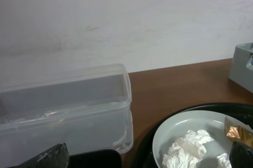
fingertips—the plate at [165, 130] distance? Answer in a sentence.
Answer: The gap between the jaw tips and the plate at [165, 130] is about 9.4 inches.
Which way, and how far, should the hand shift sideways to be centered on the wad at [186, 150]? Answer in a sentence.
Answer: The off-center distance of the wad at [186, 150] from the gripper centerline is 2.2 inches right.
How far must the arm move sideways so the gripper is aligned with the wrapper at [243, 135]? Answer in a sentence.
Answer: In the left-right direction, the wrapper at [243, 135] is displaced from the claw by 6.1 inches right.
